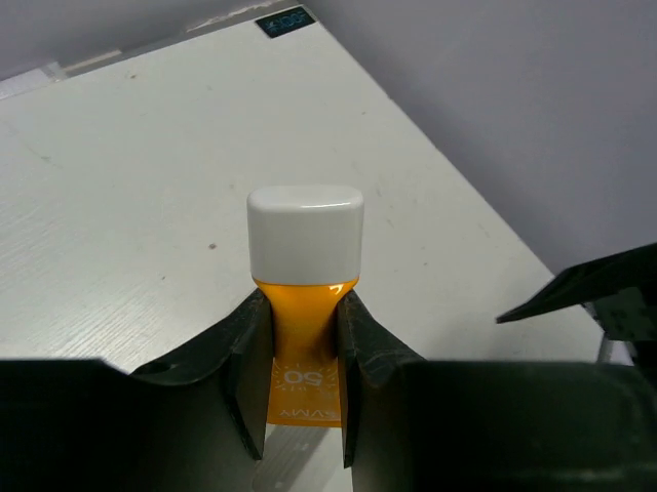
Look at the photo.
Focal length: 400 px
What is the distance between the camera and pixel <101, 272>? around 0.333 meters
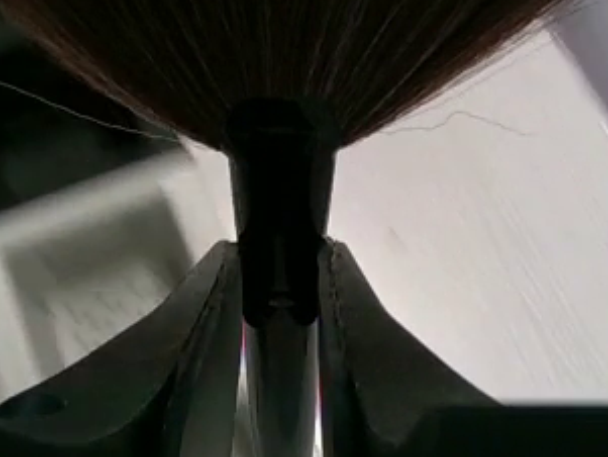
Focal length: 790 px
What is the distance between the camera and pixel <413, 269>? around 0.486 meters
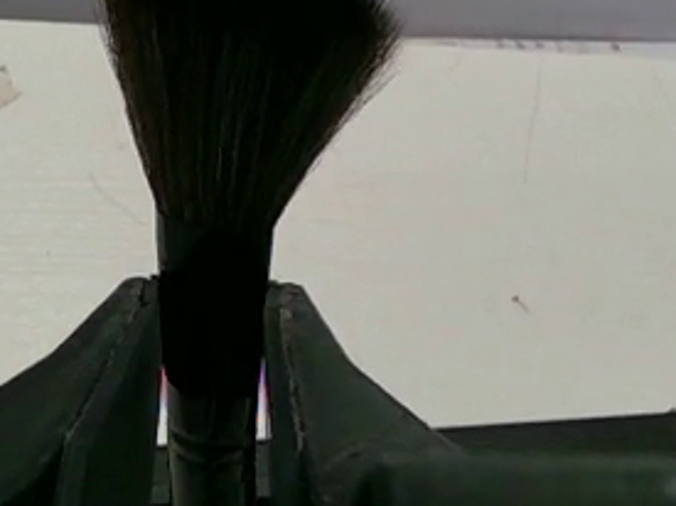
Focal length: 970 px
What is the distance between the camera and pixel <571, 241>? around 0.486 meters
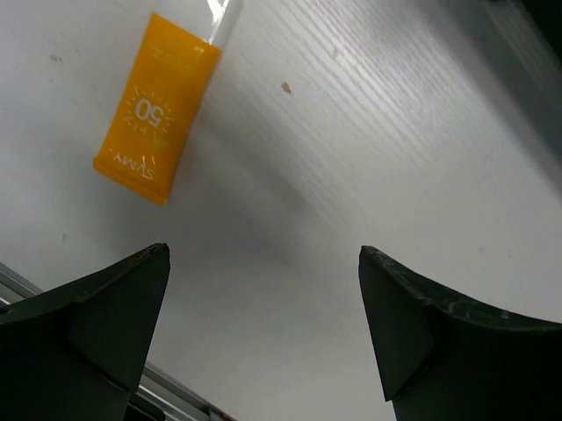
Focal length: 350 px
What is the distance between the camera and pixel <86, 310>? around 0.086 meters
